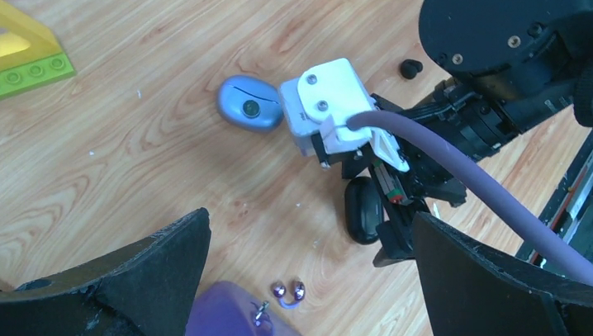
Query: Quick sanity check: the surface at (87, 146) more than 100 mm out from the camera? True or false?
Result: True
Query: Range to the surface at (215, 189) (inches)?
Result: 12.9 in
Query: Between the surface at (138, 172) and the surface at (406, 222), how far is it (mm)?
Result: 227 mm
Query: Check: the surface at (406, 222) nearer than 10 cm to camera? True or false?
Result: False
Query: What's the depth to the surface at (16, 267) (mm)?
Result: 278 mm
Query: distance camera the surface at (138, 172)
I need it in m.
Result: 0.312 m
